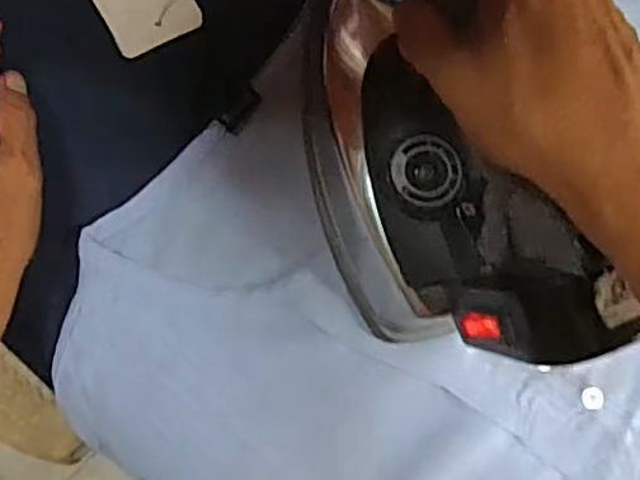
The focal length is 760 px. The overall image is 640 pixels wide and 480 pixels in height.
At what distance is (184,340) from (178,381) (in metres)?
0.019

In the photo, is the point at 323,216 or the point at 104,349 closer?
the point at 104,349

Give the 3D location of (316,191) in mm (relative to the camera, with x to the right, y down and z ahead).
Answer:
(-2, -25, 390)

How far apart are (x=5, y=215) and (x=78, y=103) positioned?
0.248ft

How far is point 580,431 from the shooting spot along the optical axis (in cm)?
41.1

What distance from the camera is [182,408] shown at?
362 mm

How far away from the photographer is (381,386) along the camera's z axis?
0.387 m

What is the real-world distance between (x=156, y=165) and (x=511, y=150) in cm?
18.9

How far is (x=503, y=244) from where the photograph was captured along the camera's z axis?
0.956 ft

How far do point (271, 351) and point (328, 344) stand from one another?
0.029 m

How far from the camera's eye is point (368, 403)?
1.266 ft

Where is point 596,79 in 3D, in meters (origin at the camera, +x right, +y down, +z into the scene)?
(0.084, -0.050, 0.239)

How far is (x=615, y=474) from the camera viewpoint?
0.412 m

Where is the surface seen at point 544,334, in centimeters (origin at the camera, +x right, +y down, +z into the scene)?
(8.1, 3.4, 28.8)

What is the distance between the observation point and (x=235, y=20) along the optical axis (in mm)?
382

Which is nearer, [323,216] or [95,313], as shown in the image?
[95,313]

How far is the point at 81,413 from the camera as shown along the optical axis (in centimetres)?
36.2

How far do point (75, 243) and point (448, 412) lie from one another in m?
0.203

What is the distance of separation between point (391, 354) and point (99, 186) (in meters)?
0.168

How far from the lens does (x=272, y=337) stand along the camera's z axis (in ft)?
1.244
